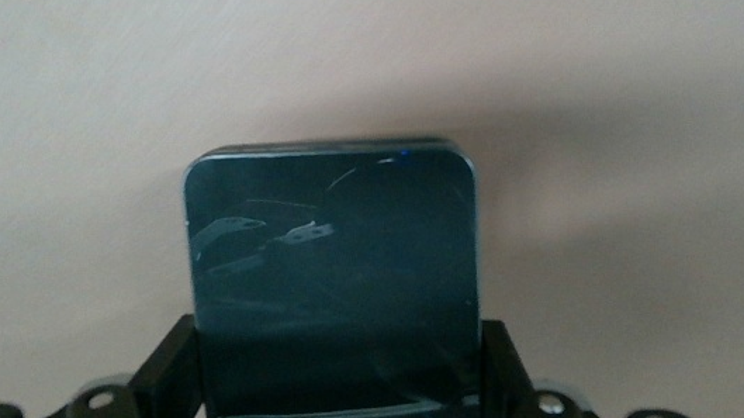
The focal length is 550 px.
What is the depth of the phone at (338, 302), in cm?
14.1
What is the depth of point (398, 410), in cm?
13.9
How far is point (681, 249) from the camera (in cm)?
18.1
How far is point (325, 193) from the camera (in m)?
0.136
